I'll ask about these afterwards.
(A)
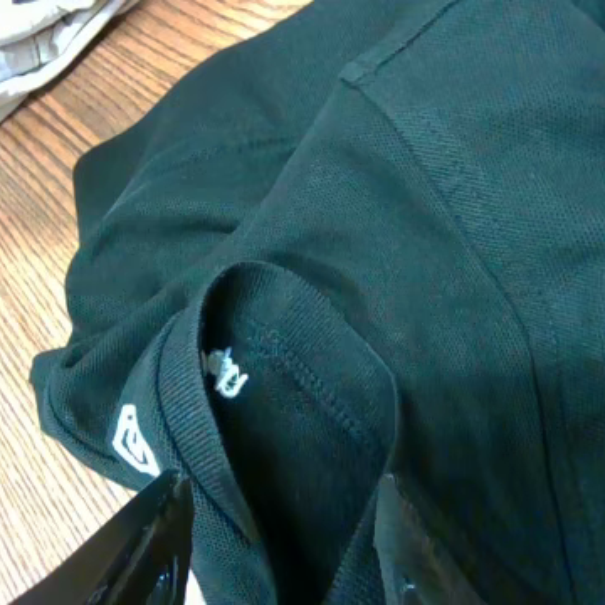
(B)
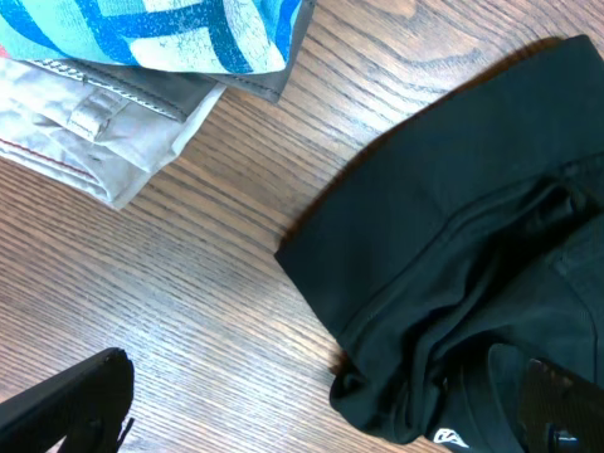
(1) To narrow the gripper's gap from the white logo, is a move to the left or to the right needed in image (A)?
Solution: left
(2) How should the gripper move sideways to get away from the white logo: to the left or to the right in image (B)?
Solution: left
